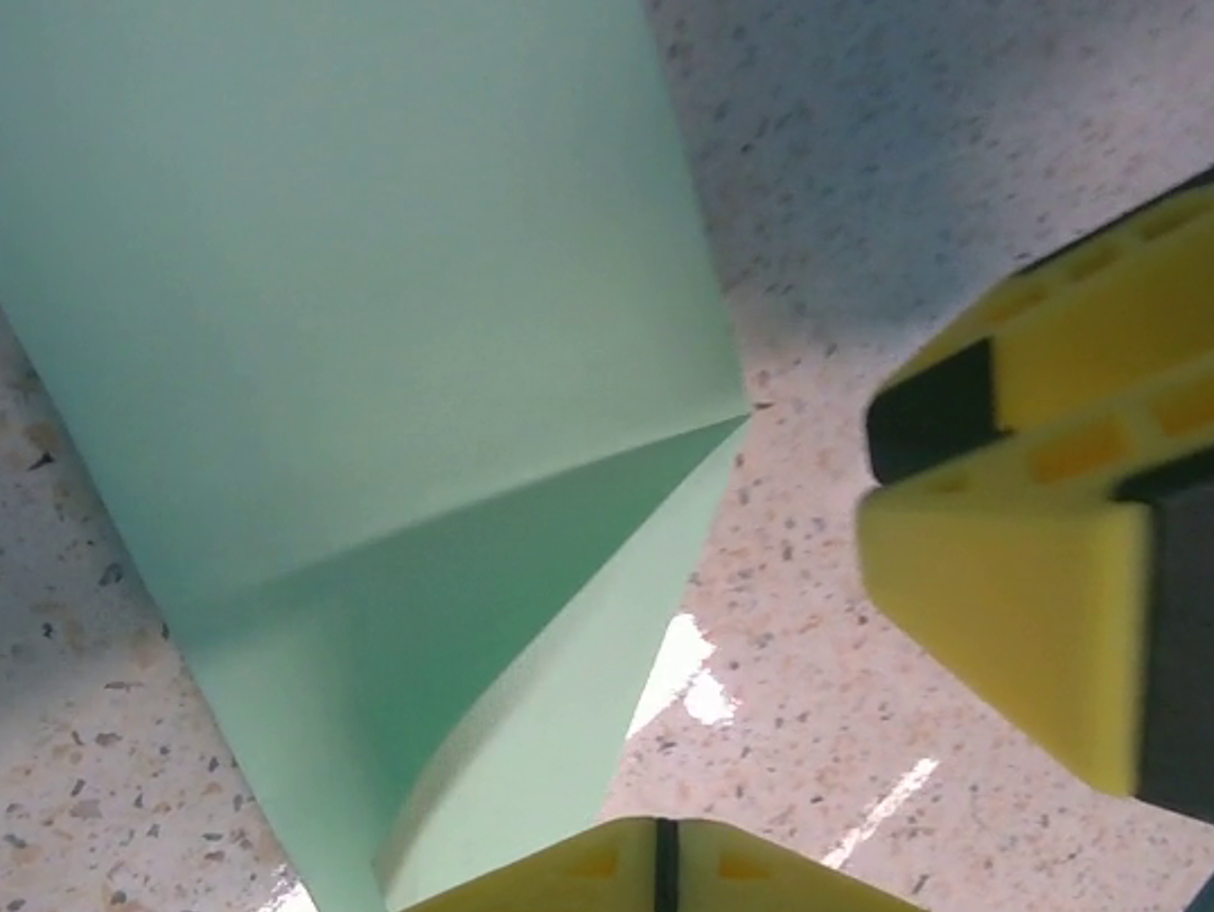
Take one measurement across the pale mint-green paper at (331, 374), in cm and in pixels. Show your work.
Actual span ≈ 10.7 cm
Edges: (101, 494), (688, 190)
Span in the image = √((688 − 101)² + (494 − 190)²) = 661 px
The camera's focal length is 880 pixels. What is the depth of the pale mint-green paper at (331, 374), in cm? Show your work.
Distance from the camera = focal length × actual span ÷ span in the image = 880 × 10.7 ÷ 661 = 14.2 cm
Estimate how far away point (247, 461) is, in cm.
12.7
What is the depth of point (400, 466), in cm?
13.8
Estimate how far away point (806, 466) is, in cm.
18.1
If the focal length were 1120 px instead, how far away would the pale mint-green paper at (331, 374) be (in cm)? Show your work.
Distance from the camera = focal length × actual span ÷ span in the image = 1120 × 10.7 ÷ 661 = 18.1 cm
